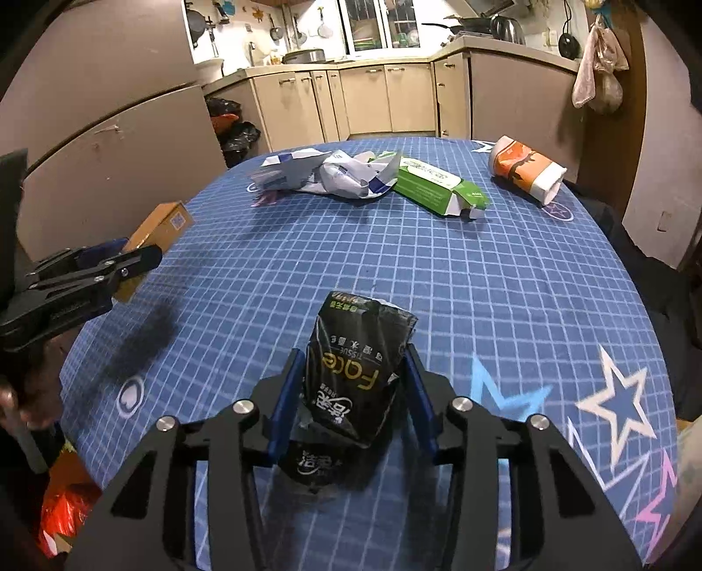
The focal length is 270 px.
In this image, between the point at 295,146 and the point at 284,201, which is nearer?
the point at 284,201

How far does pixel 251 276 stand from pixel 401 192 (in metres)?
0.166

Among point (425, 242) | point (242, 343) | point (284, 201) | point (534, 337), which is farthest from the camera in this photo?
point (284, 201)

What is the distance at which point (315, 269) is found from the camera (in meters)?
0.199

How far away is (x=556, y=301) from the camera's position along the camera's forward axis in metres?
0.142

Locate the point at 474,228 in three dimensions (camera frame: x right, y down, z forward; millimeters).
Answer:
(102, -51, 206)

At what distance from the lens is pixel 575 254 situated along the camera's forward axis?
0.548 feet

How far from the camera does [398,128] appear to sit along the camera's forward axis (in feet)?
6.937

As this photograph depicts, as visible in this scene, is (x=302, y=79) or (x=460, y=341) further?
(x=302, y=79)

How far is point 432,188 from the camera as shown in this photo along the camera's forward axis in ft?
0.736

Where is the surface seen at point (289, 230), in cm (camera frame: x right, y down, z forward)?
(-6.1, -5.5, 24.4)

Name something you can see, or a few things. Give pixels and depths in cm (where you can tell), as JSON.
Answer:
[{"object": "red-and-orange bag", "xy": [62, 505]}, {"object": "gold pack", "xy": [162, 228], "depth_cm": 16.1}, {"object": "green carton", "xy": [439, 189], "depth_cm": 21.8}, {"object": "orange-and-white paper cup", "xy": [527, 169], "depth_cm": 21.7}, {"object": "crumpled black tissue packet", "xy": [356, 374], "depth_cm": 10.5}]

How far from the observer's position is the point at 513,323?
0.138 meters

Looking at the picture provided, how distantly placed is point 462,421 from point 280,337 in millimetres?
121

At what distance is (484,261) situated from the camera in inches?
7.00

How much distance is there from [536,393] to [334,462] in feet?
0.346

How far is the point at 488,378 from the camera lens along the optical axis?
12.0 centimetres

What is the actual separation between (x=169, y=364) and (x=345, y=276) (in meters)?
0.147
